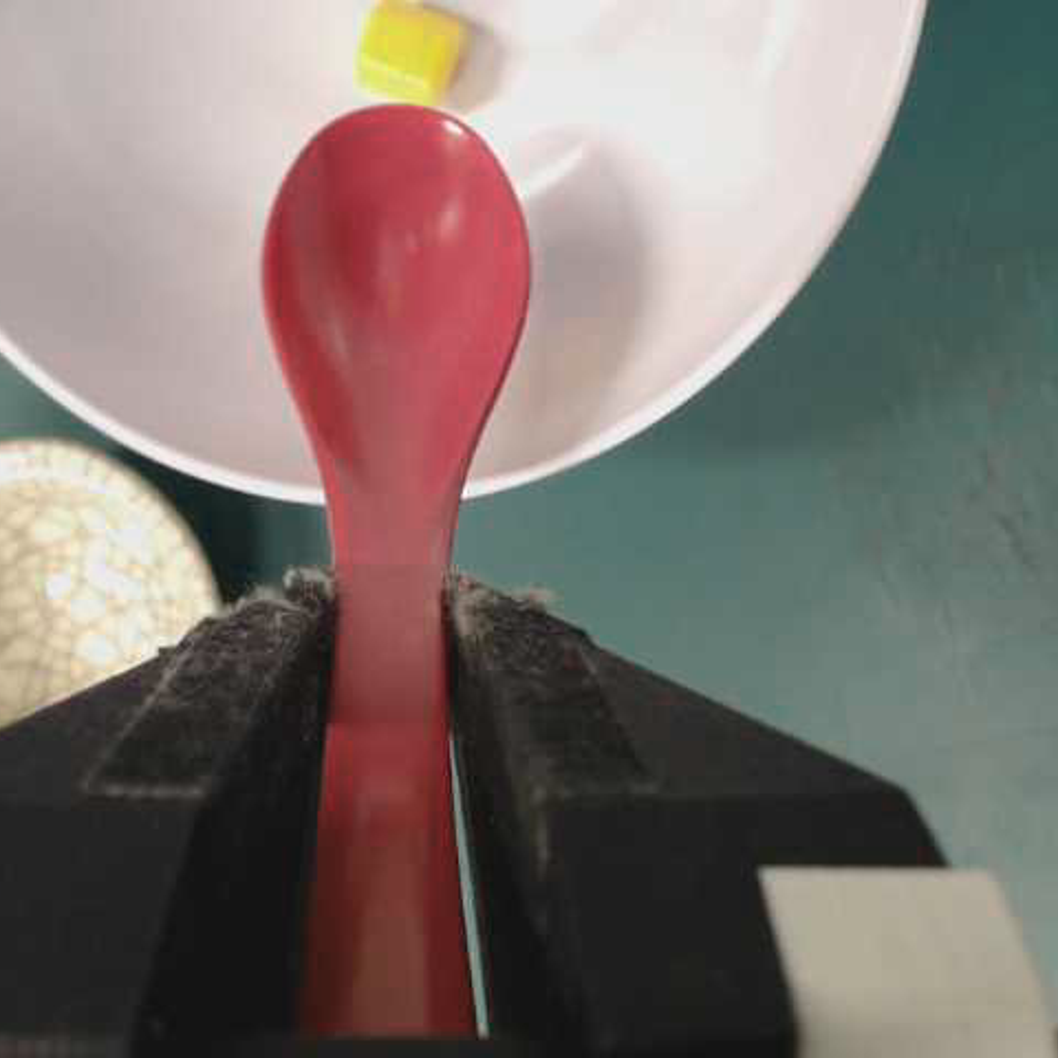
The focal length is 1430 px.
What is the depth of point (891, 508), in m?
0.268
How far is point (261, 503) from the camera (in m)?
0.290
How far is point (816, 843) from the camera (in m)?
0.082
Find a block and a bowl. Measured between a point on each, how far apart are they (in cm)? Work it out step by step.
Block: pixel (406, 49), depth ~ 22.3 cm
Bowl: pixel (51, 221), depth ~ 21.8 cm
Gap across the image ~ 6.1 cm
Depth gap = 22.3 - 21.8 = 0.5 cm
Distance = sqrt(gap across the image**2 + depth gap**2) = sqrt(6.1**2 + 0.5**2) = 6.1 cm
